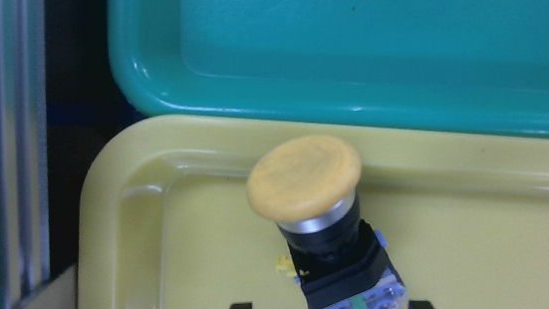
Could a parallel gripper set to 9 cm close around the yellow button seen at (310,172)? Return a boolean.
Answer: true
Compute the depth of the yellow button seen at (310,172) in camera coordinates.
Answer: 0.147 m
